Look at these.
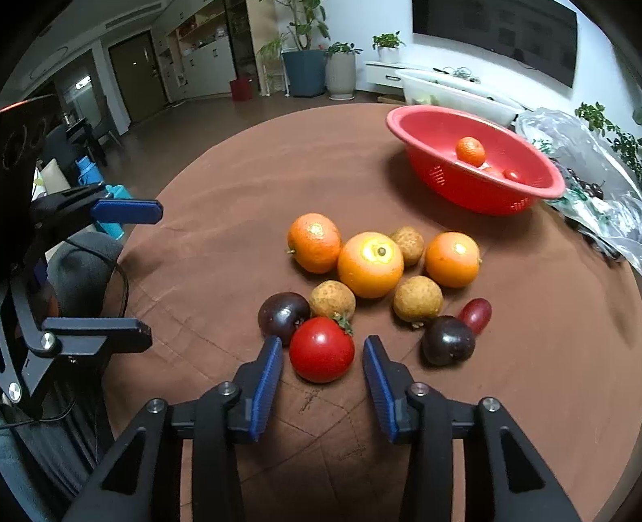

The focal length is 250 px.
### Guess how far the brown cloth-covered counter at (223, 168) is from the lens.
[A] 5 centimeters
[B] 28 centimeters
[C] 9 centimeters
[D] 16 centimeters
B

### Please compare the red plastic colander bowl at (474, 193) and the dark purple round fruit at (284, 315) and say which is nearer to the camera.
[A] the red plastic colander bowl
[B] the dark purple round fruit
B

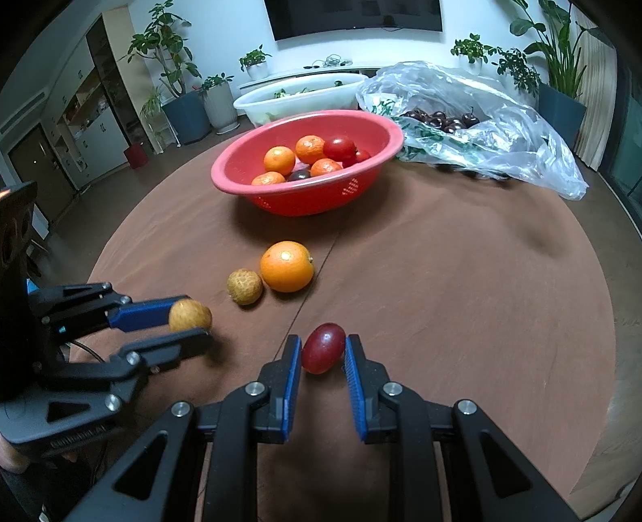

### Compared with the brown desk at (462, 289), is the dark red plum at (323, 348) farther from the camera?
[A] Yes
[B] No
B

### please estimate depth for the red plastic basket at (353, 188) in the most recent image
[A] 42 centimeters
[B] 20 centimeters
B

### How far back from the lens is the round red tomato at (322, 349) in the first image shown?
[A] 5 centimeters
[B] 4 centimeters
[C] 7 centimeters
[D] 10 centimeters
D

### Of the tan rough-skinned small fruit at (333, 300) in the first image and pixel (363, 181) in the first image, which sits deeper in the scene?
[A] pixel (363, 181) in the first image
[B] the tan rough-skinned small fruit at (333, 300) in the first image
A

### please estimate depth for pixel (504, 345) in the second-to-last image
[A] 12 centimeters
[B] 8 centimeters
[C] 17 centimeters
A

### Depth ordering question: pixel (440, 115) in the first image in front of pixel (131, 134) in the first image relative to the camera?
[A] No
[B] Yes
B

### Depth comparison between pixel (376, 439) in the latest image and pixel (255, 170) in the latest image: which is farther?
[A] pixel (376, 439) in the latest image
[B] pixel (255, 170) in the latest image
B

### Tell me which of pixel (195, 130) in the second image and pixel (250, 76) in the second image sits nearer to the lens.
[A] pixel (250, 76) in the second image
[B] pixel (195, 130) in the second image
A

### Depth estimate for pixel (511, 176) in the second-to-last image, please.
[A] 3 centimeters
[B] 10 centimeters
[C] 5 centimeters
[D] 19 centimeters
D

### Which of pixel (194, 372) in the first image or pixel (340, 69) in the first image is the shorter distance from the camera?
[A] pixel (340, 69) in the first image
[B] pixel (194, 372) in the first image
B

